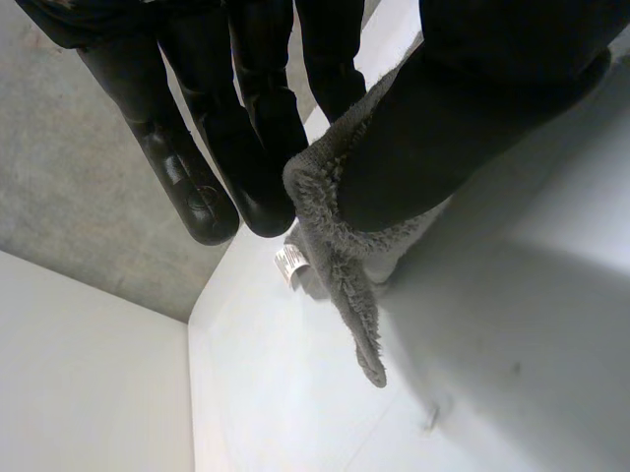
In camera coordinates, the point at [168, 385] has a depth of 21.0 inches.
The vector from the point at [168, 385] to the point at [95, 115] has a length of 17.1 inches.
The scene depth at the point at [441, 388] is 8.5 inches.
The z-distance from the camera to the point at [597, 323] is 6.8 inches.
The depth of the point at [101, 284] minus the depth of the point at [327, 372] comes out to 15.1 inches.
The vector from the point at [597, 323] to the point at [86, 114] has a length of 27.3 inches.
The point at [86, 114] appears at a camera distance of 23.8 inches.
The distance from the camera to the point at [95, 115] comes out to 24.0 inches.
